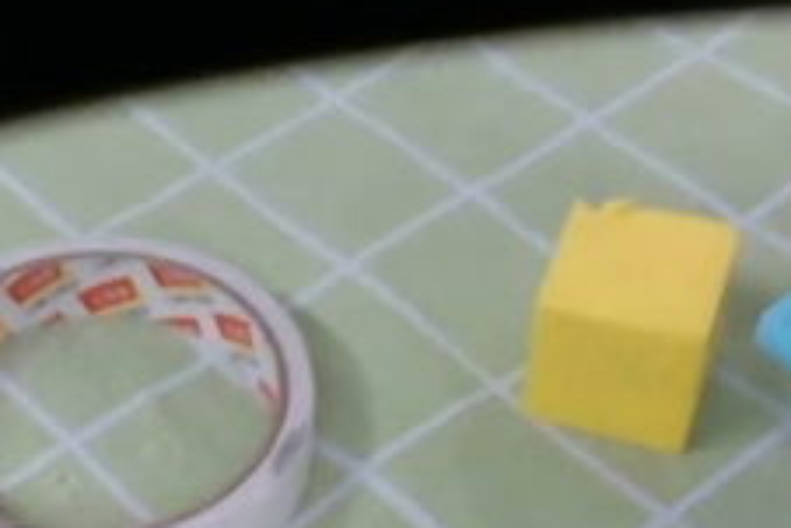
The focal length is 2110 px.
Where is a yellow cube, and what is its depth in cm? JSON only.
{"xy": [638, 274], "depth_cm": 45.2}
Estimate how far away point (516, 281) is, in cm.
50.3
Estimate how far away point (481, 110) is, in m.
0.550
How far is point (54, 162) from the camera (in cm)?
54.1
